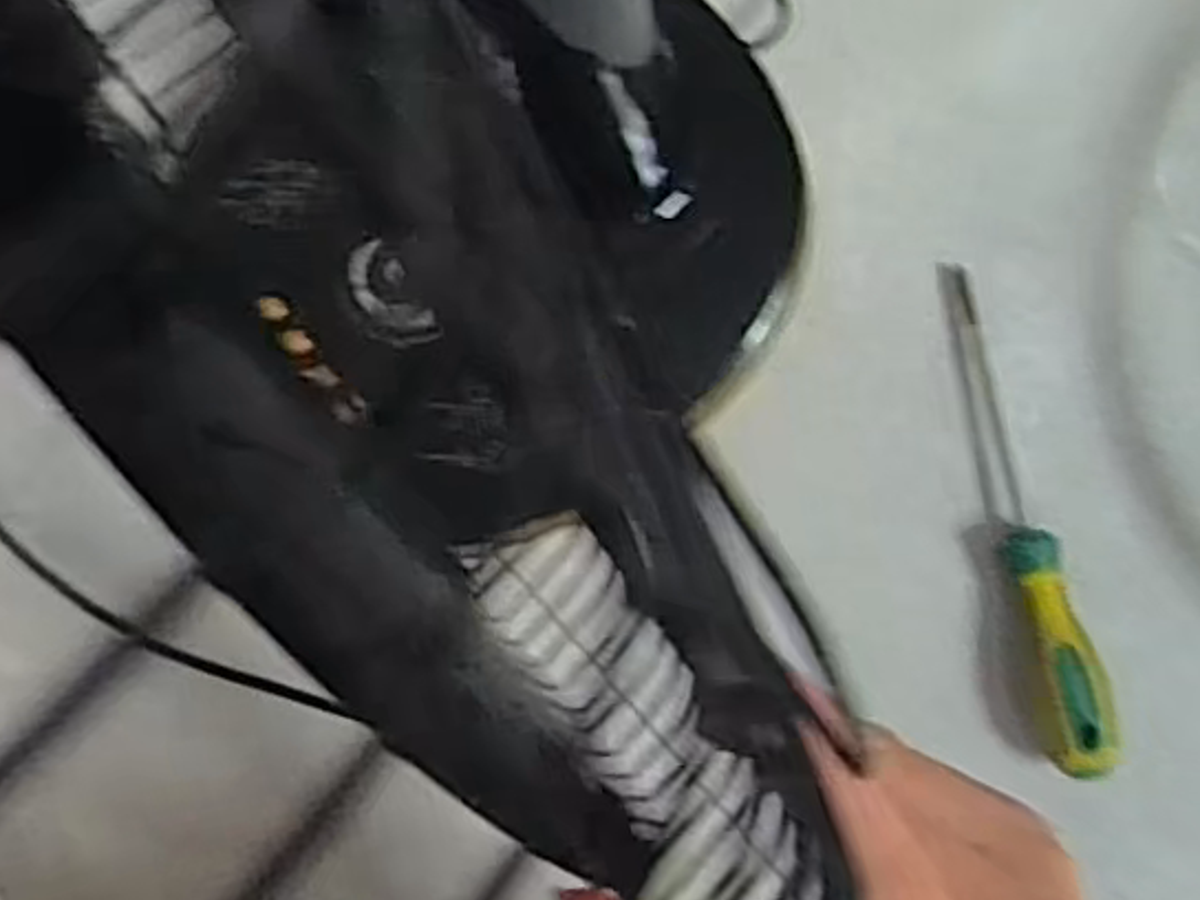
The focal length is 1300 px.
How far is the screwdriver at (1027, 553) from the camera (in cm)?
58.8
